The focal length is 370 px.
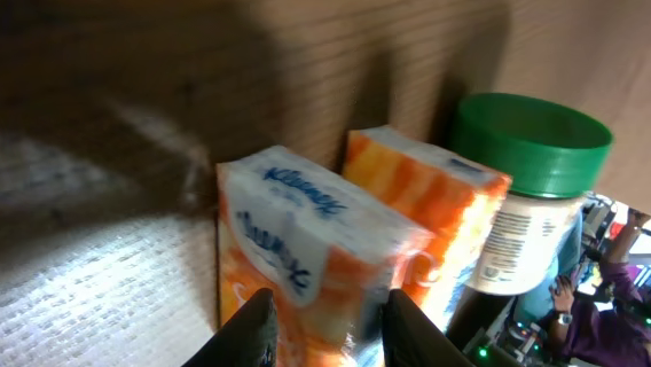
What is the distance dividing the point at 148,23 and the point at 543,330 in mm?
1932

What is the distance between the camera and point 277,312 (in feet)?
0.32

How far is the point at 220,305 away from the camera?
0.407 ft

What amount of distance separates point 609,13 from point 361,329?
15.51 inches

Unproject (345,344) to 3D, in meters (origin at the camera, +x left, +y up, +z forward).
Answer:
(-0.005, -0.038, 0.088)

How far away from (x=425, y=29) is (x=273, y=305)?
4.50 inches

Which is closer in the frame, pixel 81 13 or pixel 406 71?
pixel 81 13

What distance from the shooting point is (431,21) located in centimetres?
14.2

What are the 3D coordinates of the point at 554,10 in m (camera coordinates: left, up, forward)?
(-0.144, 0.109, 0.230)

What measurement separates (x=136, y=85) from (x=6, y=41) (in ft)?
0.07

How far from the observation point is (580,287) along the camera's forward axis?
63.28 inches

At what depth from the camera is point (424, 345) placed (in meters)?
0.06

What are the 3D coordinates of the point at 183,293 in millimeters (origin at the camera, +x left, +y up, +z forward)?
(43, -33, 113)

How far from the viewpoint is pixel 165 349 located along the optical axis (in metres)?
0.12

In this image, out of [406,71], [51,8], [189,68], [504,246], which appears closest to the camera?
[51,8]

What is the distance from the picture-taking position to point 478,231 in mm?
114

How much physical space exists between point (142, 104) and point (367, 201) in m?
0.06

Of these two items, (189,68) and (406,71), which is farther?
(406,71)

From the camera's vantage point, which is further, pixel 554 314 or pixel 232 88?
pixel 554 314

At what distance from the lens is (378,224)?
0.290ft

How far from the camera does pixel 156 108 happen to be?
0.08 metres

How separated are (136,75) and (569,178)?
15.7 cm

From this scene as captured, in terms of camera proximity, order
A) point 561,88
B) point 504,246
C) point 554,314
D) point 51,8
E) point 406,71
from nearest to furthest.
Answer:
point 51,8 < point 406,71 < point 504,246 < point 561,88 < point 554,314
